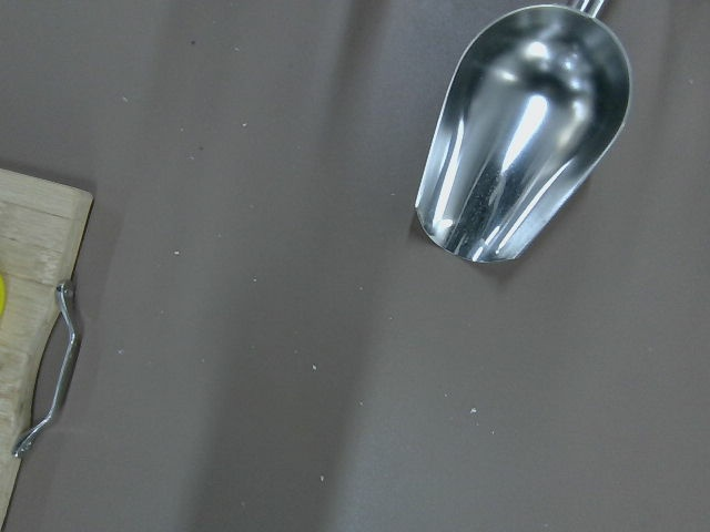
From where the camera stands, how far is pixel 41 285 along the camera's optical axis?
32.8cm

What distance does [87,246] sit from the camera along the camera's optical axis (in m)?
0.344

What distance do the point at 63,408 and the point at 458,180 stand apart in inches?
11.62

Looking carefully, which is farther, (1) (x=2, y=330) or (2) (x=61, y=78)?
(2) (x=61, y=78)

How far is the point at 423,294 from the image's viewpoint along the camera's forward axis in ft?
1.064

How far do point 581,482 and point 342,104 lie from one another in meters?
0.279

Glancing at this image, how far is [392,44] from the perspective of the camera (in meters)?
0.335

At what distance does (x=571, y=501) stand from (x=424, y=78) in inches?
10.99

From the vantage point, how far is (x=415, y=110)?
1.087 ft

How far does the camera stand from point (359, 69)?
0.336 m

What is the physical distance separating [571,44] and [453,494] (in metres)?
0.274

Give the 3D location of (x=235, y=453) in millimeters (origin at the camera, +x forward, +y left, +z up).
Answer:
(329, 77, -122)

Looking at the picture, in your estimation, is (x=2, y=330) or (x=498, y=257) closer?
(x=498, y=257)

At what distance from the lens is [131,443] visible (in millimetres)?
334

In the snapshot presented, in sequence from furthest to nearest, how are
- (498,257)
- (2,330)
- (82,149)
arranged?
(82,149) > (2,330) > (498,257)

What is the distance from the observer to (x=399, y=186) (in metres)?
0.329

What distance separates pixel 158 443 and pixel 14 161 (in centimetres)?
21.7

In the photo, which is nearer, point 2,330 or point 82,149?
point 2,330

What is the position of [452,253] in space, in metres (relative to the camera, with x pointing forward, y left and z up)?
(0.324, -0.060, 0.007)

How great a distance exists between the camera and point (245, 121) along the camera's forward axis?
1.116 ft

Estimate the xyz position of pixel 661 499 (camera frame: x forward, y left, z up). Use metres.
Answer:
(0.306, -0.183, -0.141)

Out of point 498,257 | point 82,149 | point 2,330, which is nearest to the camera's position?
point 498,257

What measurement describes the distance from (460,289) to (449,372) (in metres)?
0.052
